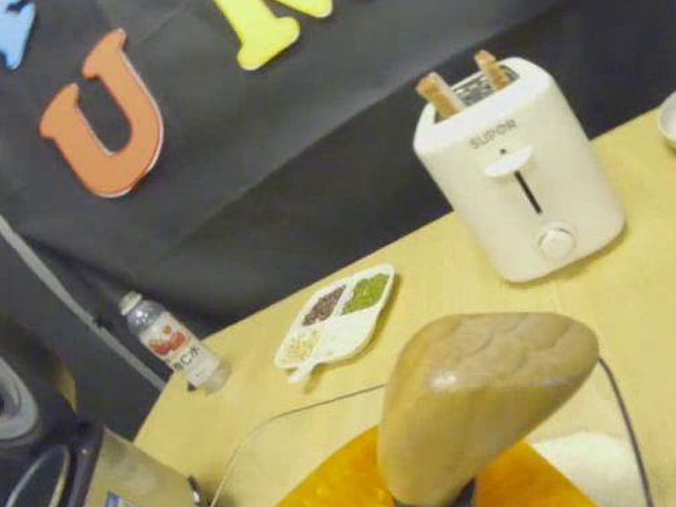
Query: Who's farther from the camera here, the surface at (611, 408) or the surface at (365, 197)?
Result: the surface at (365, 197)
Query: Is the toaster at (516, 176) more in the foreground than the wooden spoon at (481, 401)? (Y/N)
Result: N
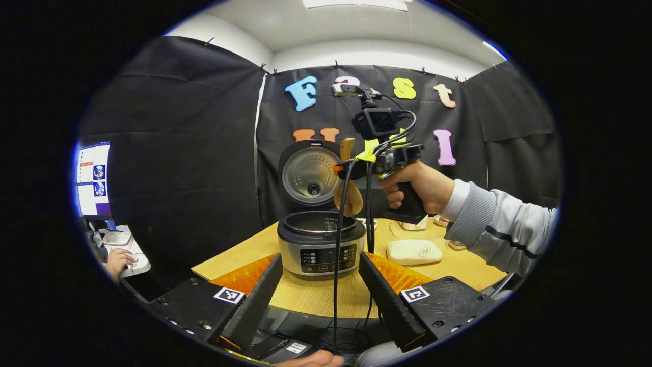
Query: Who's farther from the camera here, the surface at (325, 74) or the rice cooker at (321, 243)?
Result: the surface at (325, 74)
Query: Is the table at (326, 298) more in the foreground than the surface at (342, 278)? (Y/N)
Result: Y
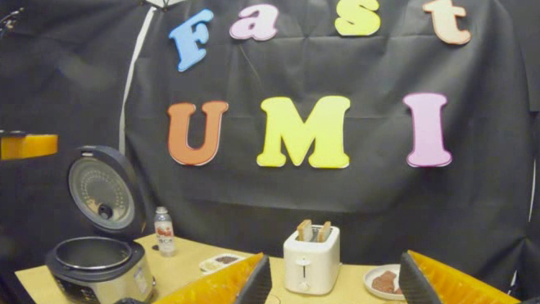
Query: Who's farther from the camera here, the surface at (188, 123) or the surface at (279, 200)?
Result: the surface at (188, 123)
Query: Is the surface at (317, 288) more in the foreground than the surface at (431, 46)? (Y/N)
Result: Y
